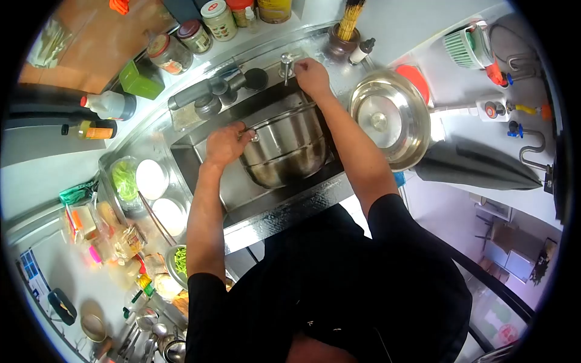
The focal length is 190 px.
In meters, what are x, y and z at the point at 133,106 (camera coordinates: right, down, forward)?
(-0.503, -0.236, 0.426)

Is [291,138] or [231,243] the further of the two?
[231,243]

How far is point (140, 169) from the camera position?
0.501 m

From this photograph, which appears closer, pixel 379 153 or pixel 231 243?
pixel 379 153

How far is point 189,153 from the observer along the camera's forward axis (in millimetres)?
712

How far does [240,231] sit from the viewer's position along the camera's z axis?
2.043ft

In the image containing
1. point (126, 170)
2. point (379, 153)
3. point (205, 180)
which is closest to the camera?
point (379, 153)

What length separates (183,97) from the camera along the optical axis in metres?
0.250

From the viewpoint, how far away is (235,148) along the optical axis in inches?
16.06

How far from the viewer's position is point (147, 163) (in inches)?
19.59

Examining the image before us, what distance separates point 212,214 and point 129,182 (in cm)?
41.9

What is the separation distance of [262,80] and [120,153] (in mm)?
708

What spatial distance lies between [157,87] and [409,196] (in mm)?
1932

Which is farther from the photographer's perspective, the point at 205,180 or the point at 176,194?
the point at 176,194

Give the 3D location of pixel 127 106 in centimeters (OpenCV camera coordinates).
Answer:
(-50.2, -22.8, 39.8)

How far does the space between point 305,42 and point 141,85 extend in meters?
0.540

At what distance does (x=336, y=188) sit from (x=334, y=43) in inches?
19.56

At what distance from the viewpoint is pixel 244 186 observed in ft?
2.596

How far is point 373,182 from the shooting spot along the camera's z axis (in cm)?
32.4

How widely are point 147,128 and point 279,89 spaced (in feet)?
1.838

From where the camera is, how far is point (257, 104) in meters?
0.735

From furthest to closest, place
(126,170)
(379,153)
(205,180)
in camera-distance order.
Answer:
(126,170) > (205,180) > (379,153)

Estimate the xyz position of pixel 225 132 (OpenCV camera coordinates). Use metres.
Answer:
(-0.137, -0.103, 0.400)
